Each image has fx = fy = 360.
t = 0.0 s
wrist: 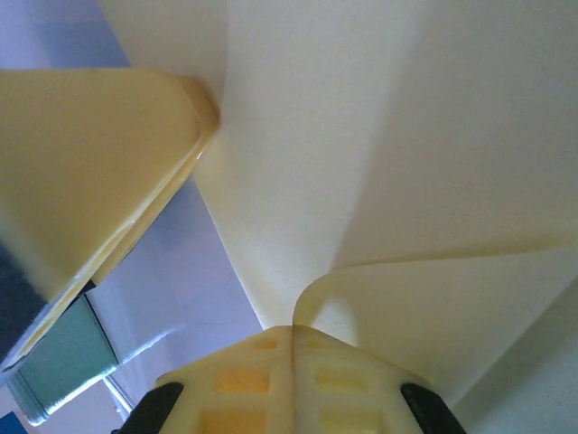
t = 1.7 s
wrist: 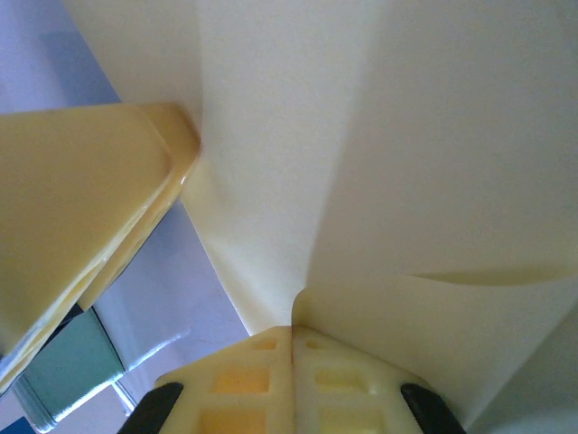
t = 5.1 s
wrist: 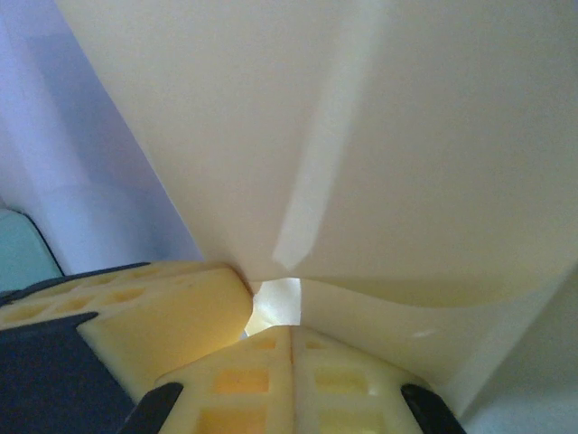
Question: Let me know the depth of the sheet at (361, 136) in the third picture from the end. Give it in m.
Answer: 0.063 metres

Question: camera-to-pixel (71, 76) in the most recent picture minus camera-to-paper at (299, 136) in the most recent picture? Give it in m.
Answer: 0.062 metres

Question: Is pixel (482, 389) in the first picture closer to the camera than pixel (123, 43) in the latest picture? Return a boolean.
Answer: True

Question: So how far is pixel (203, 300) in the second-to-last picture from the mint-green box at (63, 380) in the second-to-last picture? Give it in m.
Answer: 0.334 metres

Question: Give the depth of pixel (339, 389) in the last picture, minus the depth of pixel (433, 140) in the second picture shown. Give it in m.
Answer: 0.023 metres

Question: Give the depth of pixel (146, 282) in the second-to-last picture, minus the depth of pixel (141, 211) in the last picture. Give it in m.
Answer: 0.048 metres

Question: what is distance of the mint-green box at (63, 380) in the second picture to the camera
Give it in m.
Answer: 0.364 metres

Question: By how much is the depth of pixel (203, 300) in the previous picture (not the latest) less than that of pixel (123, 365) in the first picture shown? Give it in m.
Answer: 0.265 metres

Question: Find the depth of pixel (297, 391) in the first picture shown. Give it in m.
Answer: 0.061 metres

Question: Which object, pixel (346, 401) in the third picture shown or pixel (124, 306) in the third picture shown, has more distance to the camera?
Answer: Pixel (124, 306) in the third picture shown

